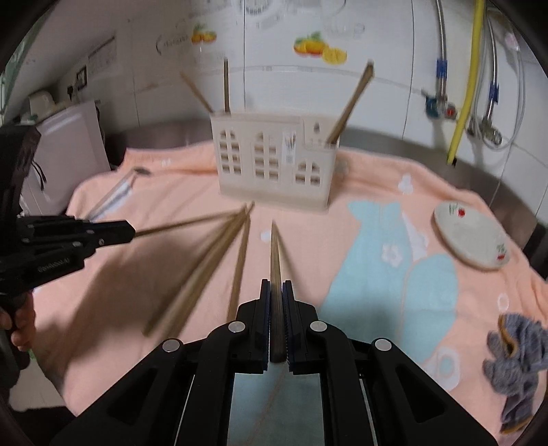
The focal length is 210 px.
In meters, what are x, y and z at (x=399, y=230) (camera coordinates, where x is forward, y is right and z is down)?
(0.295, 0.202, -0.005)

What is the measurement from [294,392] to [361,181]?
1.239 ft

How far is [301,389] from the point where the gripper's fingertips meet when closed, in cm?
9.4

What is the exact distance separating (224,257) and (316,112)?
320 millimetres

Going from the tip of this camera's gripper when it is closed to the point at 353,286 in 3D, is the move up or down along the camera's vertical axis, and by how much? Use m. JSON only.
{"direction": "down", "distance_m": 0.023}

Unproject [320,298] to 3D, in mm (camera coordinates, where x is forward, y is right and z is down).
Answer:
(208, 49, 68)

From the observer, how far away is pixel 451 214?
303mm

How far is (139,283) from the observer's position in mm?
212

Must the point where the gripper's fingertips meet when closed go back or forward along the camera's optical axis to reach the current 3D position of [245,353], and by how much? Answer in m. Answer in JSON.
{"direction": "back", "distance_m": 0.066}

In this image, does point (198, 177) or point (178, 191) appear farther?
point (198, 177)

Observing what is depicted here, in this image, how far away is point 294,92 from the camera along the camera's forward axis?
1.121 feet

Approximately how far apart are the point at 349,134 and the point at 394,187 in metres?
0.139

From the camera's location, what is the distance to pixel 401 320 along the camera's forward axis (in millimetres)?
179

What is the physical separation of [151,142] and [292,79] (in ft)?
1.249

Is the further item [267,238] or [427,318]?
[267,238]

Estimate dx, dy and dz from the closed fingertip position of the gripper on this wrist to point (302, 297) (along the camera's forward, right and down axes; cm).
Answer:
(8.0, 2.9, 3.0)

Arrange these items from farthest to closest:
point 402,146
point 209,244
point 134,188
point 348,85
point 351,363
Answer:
point 134,188 > point 402,146 > point 348,85 > point 209,244 > point 351,363

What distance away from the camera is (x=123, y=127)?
461 millimetres

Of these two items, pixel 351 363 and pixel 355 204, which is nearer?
pixel 351 363

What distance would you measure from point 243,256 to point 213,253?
38 mm

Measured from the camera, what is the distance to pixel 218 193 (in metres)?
0.367

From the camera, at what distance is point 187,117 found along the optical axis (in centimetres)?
41.8

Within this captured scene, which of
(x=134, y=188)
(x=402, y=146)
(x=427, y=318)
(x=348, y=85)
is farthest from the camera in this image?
(x=134, y=188)

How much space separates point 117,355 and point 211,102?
47.9 cm

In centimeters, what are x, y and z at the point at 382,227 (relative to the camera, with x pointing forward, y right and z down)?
(29.9, 17.0, -0.8)

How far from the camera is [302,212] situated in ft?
1.066

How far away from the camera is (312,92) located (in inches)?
13.13
